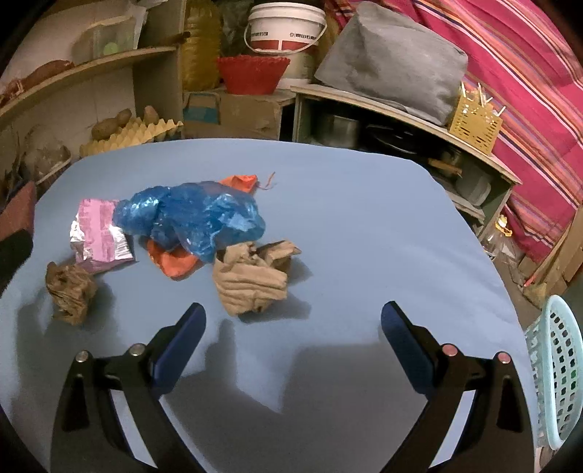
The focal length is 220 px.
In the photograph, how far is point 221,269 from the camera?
11.1cm

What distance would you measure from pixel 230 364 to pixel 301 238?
12.2 cm

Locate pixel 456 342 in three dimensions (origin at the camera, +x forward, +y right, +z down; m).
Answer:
(0.133, 0.136, 0.085)

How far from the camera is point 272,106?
0.497 metres

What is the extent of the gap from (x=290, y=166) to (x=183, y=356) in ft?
0.850

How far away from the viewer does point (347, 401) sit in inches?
4.22

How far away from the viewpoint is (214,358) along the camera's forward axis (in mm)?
119

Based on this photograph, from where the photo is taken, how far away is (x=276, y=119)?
0.511 meters

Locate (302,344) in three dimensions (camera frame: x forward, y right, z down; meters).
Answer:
(0.133, 0.007, 0.068)

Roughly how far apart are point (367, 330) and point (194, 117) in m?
0.734

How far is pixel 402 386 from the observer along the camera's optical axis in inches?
4.43

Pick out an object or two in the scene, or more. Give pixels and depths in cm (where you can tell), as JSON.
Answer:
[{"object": "pale blue basket", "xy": [558, 371]}, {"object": "brown paper ball", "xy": [69, 293]}, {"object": "pink wrapper", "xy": [100, 237], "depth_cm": 14.8}, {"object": "blue plastic bag", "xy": [193, 218], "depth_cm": 11.7}, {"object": "orange scrap", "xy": [171, 262], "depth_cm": 15.9}, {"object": "crumpled tan paper", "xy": [251, 277], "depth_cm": 11.1}]

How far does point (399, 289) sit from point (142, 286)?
0.210 meters

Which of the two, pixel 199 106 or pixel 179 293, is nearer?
pixel 179 293

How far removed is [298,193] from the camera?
0.249 metres

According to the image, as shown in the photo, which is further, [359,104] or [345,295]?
[359,104]

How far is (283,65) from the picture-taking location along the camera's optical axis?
533mm

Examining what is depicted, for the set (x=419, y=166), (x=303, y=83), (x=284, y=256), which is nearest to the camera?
(x=284, y=256)
